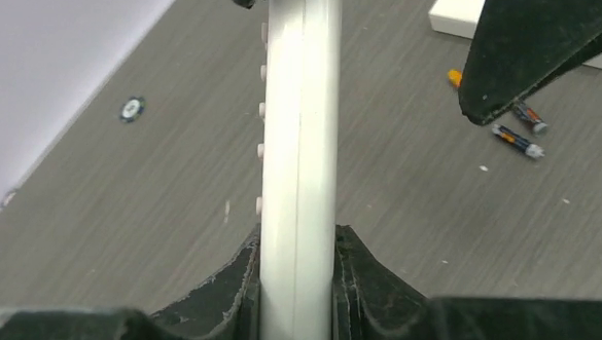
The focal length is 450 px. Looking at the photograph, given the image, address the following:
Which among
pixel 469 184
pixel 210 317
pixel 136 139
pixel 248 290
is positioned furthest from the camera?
pixel 136 139

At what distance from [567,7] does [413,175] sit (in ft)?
0.836

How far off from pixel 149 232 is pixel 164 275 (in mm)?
57

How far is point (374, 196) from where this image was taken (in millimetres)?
377

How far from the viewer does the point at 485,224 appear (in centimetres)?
32.6

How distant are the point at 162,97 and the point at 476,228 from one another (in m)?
0.413

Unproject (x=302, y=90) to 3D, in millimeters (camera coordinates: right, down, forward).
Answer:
(0, -18, 101)

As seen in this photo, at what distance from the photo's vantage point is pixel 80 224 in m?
0.533

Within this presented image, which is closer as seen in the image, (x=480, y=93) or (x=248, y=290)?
(x=248, y=290)

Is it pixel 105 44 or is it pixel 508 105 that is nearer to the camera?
pixel 508 105

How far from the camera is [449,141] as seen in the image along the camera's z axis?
36.9cm

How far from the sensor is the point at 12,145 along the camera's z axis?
63.0cm

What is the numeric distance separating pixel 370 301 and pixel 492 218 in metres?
0.276

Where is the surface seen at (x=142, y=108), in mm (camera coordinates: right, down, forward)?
(-203, -79, 577)

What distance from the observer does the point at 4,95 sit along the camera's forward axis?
597 mm

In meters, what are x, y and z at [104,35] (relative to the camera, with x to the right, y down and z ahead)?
(-0.281, -0.192, 0.644)

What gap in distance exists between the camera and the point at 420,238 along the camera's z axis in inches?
13.51

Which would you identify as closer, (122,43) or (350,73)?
(350,73)

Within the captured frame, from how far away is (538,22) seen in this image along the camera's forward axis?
0.417 ft

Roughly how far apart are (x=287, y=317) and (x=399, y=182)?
29.1 cm

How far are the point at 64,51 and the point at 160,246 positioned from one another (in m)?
0.341

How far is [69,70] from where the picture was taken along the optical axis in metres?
0.636

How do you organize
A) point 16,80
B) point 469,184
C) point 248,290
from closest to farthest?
point 248,290
point 469,184
point 16,80
